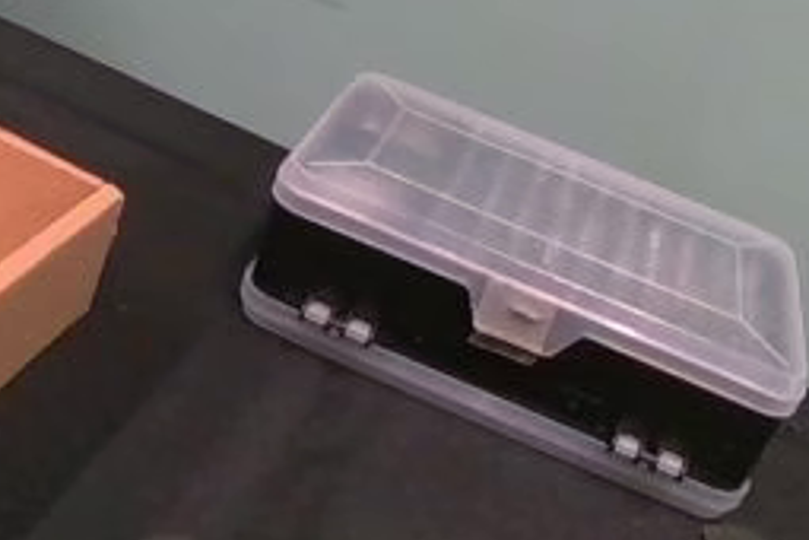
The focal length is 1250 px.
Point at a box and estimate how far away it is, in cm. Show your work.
Location: (521, 284)
Endpoints: (276, 183), (797, 401)
Apparent span = √((797 − 276)² + (401 − 183)²) = 565 px
Actual span ≈ 15.1 cm
Depth = focal length × actual span ÷ apparent span = 1250 × 15.1 ÷ 565 = 33.4 cm
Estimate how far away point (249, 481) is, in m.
0.31
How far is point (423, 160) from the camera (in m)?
0.38
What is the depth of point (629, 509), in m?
0.35
